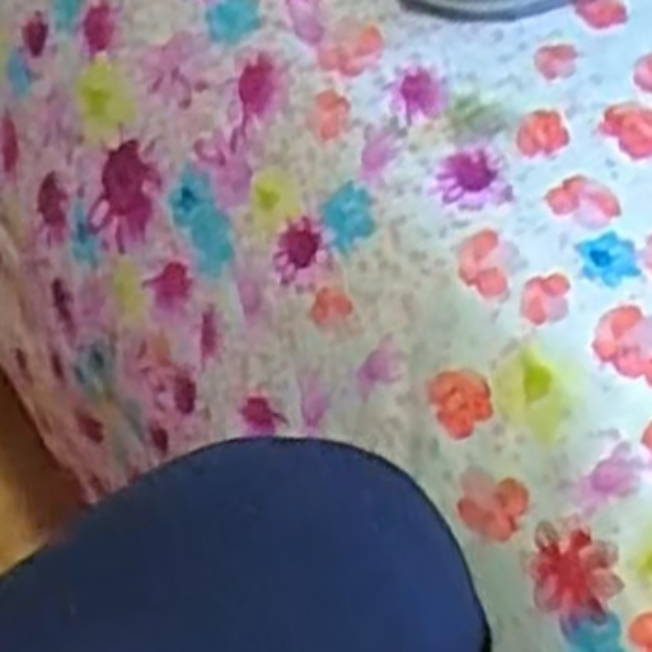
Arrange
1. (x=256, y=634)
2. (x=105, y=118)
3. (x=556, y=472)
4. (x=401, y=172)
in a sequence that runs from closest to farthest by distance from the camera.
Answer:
(x=256, y=634), (x=556, y=472), (x=401, y=172), (x=105, y=118)

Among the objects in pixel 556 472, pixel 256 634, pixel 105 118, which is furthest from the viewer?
pixel 105 118

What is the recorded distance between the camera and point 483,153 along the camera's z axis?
57.1 cm

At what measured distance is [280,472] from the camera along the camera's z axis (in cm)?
45.5

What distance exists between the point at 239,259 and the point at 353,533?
185 millimetres

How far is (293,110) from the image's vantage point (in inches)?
23.61

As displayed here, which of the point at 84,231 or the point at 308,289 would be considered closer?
the point at 308,289

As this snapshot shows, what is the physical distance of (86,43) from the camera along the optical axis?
672 mm

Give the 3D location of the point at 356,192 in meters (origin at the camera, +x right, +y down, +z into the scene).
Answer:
(0.012, -0.054, 0.574)

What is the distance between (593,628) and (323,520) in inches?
4.22

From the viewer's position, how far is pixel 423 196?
1.843ft

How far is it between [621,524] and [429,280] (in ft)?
0.41

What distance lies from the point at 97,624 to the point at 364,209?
0.693 feet

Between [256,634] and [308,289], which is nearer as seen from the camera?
[256,634]

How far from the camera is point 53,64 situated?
0.69m

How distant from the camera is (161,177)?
0.63m

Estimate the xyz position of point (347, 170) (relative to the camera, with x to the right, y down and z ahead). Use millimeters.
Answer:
(9, -63, 581)

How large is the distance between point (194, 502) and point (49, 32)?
0.31 meters

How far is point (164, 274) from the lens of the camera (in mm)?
635

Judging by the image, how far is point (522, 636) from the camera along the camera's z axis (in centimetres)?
49.8

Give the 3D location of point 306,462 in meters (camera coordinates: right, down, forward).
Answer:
(-0.006, 0.045, 0.458)

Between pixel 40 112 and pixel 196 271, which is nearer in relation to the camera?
pixel 196 271

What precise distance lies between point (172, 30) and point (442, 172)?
0.507ft
